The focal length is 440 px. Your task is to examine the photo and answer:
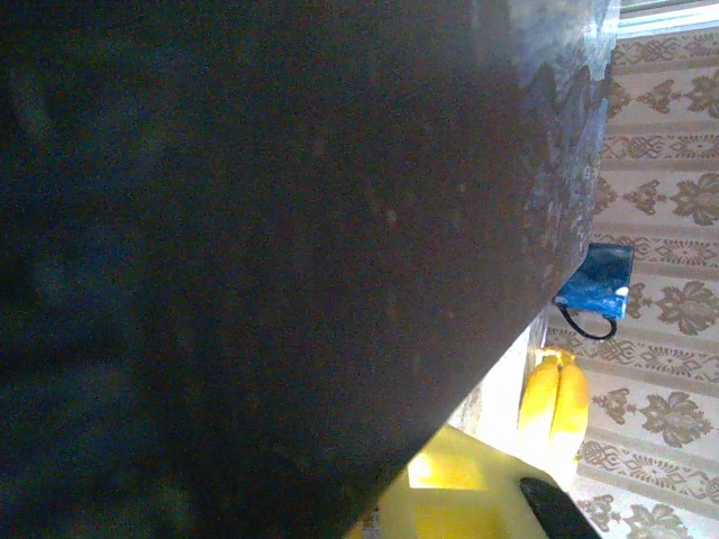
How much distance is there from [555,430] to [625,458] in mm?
179

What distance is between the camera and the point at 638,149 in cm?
59.9

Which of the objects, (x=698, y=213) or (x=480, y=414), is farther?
(x=698, y=213)

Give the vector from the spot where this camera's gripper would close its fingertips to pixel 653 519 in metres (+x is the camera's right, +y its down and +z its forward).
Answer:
(0.358, 0.275, 0.444)

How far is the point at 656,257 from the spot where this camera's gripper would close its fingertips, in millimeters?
616

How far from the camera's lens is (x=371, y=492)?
61 mm

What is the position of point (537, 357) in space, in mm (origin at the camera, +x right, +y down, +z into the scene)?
(216, 108, 541)

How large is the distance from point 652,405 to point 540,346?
16.1 cm

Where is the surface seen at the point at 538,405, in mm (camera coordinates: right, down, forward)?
(188, 146, 467)

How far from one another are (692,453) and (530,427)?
0.768 ft

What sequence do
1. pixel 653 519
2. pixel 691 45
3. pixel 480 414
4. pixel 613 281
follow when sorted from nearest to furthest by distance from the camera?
1. pixel 480 414
2. pixel 613 281
3. pixel 653 519
4. pixel 691 45

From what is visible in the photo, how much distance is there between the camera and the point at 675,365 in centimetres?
54.6

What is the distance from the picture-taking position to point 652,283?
0.570 metres

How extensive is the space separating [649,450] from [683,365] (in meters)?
0.116

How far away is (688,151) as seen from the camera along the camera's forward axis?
0.570 m

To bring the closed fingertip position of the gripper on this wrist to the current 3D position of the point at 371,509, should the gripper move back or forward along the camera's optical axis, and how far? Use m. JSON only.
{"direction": "back", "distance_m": 0.032}

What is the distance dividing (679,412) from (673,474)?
0.075 meters

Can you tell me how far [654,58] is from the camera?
0.605 meters

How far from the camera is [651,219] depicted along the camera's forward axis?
581mm

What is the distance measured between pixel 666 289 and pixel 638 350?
8.8cm

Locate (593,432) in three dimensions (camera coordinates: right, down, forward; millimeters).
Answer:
(308, 218, 580)

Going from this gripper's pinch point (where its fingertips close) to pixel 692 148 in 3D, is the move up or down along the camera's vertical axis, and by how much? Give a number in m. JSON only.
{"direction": "up", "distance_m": 0.194}

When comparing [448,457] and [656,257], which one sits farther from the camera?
[656,257]

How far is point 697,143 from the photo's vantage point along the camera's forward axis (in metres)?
0.567

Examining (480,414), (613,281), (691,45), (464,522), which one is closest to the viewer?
(464,522)

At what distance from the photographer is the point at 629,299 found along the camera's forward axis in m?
0.581

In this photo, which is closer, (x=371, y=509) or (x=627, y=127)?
(x=371, y=509)
